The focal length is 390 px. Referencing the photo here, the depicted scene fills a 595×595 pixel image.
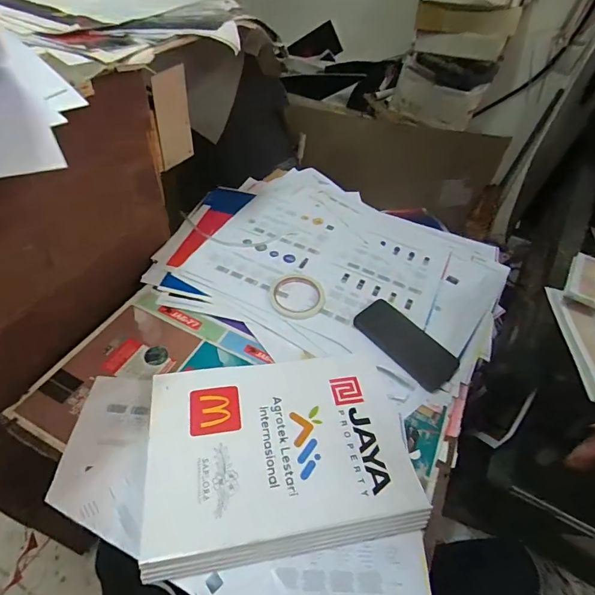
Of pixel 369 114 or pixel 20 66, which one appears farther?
pixel 369 114

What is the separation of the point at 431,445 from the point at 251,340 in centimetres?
30.8

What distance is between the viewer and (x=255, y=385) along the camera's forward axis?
544mm

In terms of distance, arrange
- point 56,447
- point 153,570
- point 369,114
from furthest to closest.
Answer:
1. point 369,114
2. point 56,447
3. point 153,570

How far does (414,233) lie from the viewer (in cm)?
81.6

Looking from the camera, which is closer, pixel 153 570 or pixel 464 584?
pixel 153 570

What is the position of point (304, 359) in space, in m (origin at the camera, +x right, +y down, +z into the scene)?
(0.012, 0.098, 0.614)

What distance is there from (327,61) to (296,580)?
2229 millimetres

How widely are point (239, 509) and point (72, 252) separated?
43.7 centimetres

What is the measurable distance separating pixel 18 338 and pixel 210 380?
0.969 feet

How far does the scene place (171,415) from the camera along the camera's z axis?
0.497m

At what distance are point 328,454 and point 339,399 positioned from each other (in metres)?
0.079

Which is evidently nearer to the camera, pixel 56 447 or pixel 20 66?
pixel 20 66

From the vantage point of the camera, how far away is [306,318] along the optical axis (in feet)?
2.153

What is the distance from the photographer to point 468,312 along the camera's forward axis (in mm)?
686

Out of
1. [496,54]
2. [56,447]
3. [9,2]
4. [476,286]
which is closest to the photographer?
[56,447]

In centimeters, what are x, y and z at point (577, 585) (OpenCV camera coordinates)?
(69.9, 71.8, 97.2)

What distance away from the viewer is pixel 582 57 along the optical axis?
1539 millimetres

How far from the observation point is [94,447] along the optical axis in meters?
0.493

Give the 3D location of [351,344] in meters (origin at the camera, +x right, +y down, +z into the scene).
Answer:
(0.087, 0.076, 0.630)

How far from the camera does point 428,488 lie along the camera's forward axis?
497 mm

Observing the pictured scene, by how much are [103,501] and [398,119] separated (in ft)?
6.188

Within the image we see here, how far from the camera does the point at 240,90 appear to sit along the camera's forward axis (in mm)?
887
